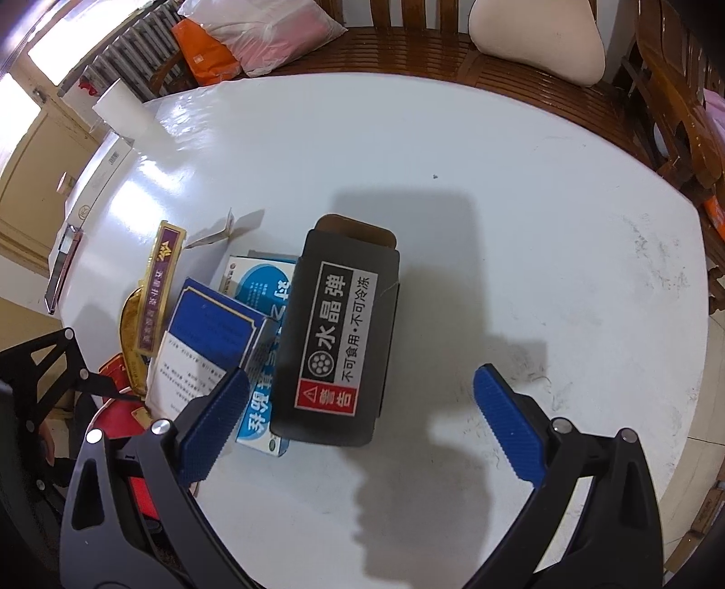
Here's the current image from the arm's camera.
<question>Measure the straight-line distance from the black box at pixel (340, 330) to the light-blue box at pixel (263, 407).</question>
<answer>It's about 6.3 cm.</answer>
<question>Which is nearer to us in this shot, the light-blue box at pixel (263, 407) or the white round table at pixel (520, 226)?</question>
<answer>The light-blue box is nearer the lens.</answer>
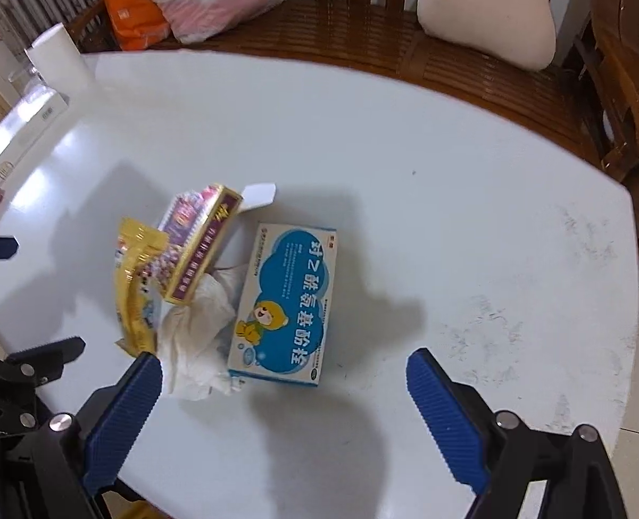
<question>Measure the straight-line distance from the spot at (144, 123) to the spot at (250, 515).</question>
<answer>It's about 41.8 cm.</answer>
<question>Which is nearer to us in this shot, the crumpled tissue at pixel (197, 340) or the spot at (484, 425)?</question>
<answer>The spot at (484, 425) is nearer the lens.</answer>
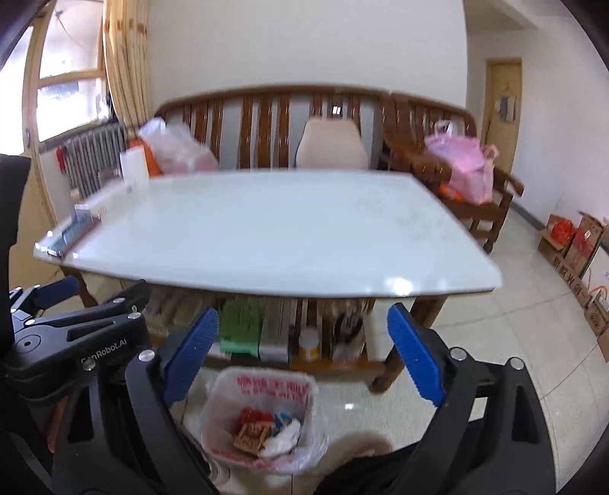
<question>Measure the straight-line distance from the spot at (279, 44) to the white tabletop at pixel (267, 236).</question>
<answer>It's about 151.0 cm.</answer>
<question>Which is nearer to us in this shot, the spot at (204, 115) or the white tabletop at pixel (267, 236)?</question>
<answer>The white tabletop at pixel (267, 236) is nearer the lens.</answer>
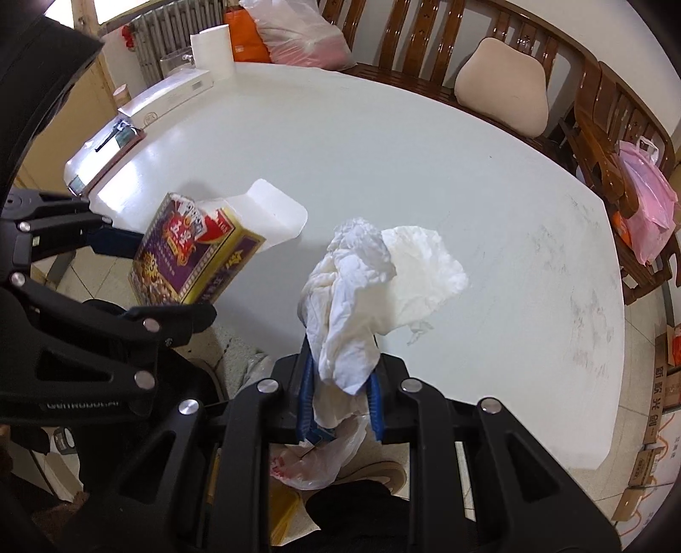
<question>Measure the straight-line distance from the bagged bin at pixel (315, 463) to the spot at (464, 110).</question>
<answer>It's about 122.5 cm.</answer>
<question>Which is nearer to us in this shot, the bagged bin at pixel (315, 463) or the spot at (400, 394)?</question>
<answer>The spot at (400, 394) is nearer the lens.</answer>
